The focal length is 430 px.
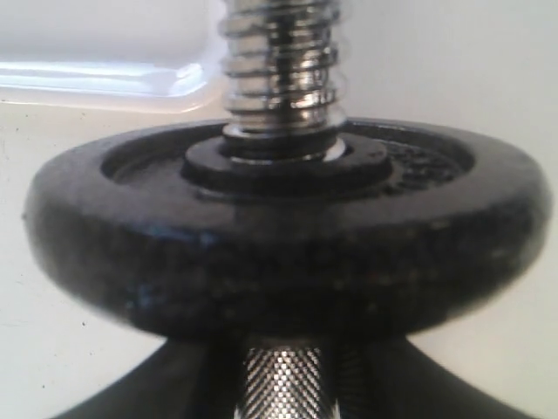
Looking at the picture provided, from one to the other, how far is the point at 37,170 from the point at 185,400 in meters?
0.150

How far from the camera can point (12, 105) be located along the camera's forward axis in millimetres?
181

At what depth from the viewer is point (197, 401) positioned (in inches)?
2.47

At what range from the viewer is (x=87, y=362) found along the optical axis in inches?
7.64

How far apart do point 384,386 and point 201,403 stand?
28mm

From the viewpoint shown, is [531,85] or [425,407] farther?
[531,85]

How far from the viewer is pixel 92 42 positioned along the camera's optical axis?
0.171m

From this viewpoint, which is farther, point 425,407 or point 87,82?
point 87,82

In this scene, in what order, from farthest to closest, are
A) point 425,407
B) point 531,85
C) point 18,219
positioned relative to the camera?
point 18,219, point 531,85, point 425,407

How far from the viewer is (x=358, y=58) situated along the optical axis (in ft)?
0.508

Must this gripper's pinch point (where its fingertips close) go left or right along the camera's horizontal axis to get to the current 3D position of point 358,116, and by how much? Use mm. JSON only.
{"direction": "right", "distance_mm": 28}

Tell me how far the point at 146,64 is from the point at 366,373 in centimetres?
14.1

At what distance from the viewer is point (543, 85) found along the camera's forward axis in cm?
14.4

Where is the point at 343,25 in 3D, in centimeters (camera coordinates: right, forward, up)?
(2.4, 15.5, 5.9)

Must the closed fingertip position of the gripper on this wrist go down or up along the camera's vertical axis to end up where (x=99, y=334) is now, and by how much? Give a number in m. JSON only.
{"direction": "down", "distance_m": 0.032}

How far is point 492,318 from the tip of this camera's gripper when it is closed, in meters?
0.088

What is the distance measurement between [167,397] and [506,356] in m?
0.142

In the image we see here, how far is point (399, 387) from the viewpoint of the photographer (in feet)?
0.218

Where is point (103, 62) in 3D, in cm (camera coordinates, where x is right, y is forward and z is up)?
(-6.9, 17.1, 5.0)

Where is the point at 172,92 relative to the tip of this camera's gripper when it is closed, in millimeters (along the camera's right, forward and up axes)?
(-42, 46, 69)

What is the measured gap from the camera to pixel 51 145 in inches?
7.07

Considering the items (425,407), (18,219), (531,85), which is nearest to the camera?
(425,407)

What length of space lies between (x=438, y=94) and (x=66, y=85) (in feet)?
0.473

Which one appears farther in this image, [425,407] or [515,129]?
[515,129]

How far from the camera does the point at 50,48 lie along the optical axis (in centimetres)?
17.5

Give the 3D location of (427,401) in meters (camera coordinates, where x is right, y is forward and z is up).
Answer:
(0.021, 0.062, -0.030)

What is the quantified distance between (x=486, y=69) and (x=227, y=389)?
0.130m
